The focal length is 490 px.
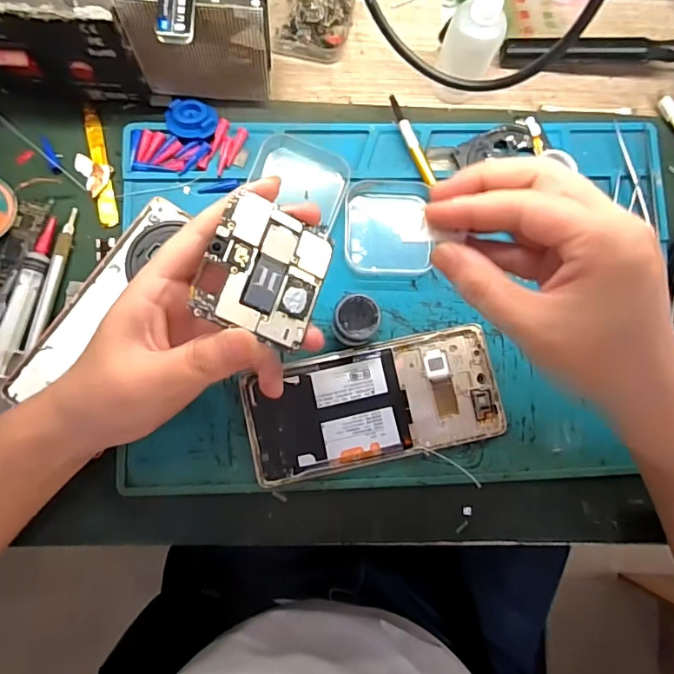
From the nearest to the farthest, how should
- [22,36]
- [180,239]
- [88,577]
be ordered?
[180,239]
[22,36]
[88,577]

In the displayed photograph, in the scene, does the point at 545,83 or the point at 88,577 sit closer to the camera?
the point at 545,83

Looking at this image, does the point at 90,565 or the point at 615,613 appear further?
the point at 90,565

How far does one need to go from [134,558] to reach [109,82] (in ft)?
4.077

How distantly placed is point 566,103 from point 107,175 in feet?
1.104

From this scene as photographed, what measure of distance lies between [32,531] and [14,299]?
145 millimetres

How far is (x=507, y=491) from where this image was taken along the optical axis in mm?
328

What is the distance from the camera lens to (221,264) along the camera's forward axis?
0.231m

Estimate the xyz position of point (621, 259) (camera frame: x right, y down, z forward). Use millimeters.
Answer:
(111, -30, 193)

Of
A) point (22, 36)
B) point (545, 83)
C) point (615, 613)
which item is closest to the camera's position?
point (22, 36)

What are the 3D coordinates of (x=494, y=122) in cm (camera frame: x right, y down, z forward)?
(11.3, -15.4, 35.4)

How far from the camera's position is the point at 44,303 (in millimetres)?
322

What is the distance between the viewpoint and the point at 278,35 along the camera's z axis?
36.2 centimetres

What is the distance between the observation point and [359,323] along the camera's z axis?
1.072 ft

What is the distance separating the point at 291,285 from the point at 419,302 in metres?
0.123

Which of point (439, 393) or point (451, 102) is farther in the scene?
point (451, 102)

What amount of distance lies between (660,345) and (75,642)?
1.369 meters

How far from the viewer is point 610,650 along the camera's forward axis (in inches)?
40.77

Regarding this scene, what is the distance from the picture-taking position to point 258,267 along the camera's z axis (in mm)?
238

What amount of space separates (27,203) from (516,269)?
312mm

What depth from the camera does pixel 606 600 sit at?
3.429 feet

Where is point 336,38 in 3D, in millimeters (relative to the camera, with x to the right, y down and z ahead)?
(0, -214, 355)

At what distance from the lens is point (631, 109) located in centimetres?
36.8
